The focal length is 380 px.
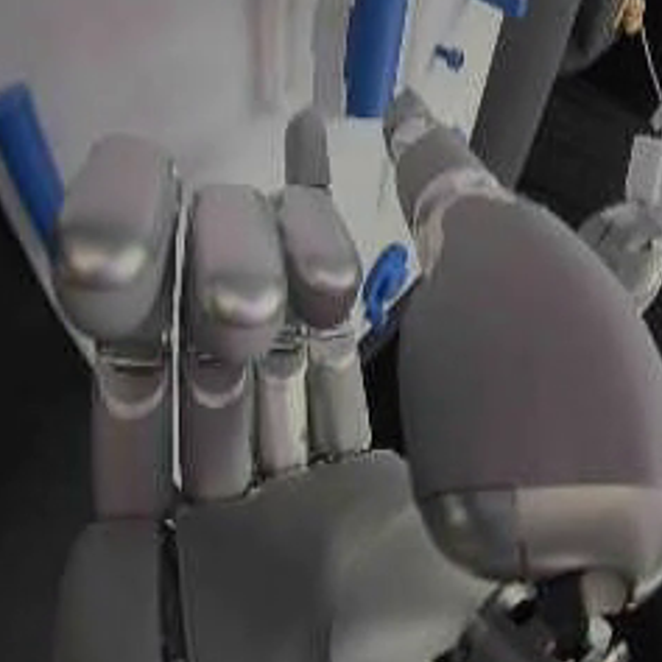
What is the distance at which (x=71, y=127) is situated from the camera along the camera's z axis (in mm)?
100

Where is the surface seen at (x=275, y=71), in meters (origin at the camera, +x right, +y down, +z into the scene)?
(-0.026, -0.089, 0.146)

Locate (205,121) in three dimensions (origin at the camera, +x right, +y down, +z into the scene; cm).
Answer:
(-5.2, -6.6, 13.7)

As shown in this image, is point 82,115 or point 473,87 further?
point 473,87

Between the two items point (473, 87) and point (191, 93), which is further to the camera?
point (473, 87)

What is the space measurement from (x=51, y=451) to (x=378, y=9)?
0.234 metres

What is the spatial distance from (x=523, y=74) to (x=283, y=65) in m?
0.415

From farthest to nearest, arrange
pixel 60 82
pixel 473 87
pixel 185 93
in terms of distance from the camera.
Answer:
pixel 473 87
pixel 185 93
pixel 60 82

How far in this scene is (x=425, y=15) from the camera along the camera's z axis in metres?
0.187

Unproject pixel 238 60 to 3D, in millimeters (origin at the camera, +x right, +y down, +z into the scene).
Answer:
(-39, -85, 131)

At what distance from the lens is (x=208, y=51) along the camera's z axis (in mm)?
119

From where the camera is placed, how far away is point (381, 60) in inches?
5.81

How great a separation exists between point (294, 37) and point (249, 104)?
1.22 inches

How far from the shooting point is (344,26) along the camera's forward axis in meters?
0.155

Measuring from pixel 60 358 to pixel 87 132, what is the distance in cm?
8.4

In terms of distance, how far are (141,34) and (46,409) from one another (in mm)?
141

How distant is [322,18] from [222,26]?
0.170ft

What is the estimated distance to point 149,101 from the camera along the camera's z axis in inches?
4.54

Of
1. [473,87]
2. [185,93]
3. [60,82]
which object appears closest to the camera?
[60,82]

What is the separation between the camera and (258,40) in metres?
0.131

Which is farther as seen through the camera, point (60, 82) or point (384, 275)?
point (384, 275)

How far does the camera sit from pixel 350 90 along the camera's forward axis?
6.31 inches

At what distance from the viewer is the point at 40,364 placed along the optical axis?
5.47 inches
